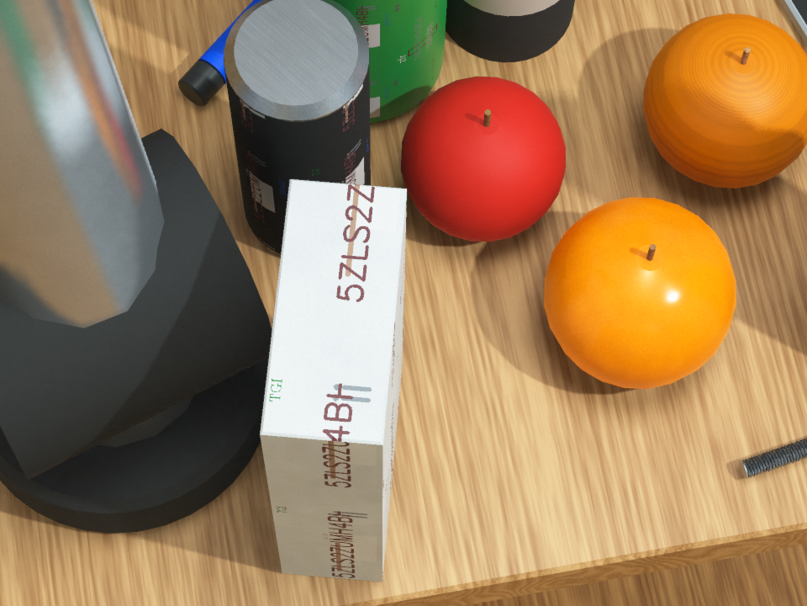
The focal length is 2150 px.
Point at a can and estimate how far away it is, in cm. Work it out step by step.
Position in the image: (296, 103)
Endpoints: (233, 127), (369, 126)
Apparent span = √((369 − 233)² + (127 − 126)²) = 136 px
Physical span ≈ 5.1 cm
Depth = focal length × physical span / apparent span = 2150 × 5.1 / 136 = 80.6 cm
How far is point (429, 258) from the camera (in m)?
0.89
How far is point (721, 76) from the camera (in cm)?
85.3
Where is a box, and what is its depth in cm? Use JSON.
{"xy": [335, 377], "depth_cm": 69.1}
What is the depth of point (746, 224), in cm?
90.0
